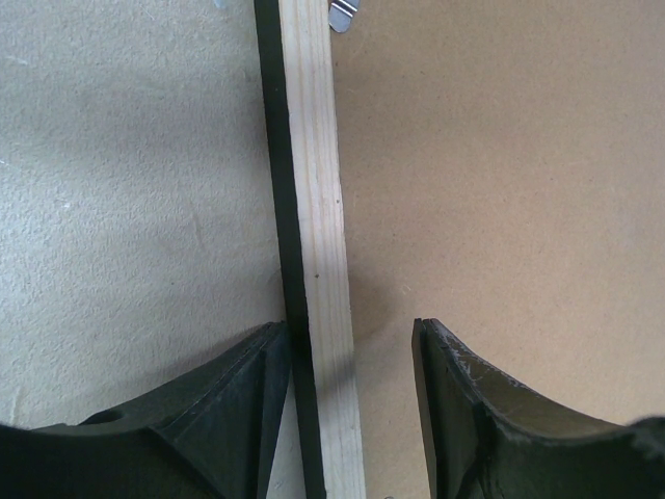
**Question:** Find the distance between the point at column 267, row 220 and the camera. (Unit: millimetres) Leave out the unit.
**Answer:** 149

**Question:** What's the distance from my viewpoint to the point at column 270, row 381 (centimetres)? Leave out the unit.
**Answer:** 12.1

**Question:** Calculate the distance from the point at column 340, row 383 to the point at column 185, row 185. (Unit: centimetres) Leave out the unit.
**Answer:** 8.3

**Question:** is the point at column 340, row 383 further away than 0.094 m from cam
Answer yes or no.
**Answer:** Yes.

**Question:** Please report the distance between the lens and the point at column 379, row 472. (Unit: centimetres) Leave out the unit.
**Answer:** 17.8

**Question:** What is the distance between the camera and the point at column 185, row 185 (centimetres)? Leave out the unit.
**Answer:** 13.6

